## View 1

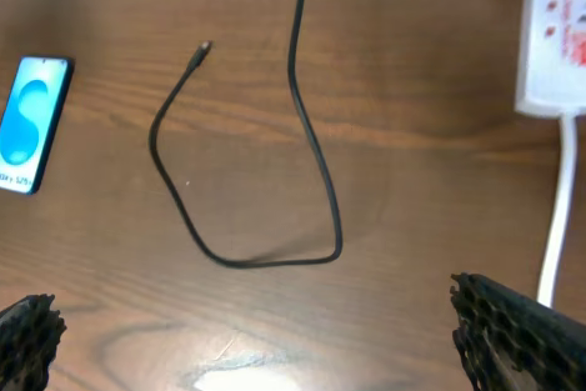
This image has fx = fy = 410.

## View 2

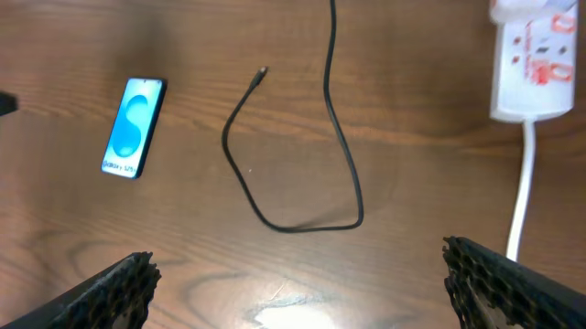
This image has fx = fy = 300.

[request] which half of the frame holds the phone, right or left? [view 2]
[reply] left
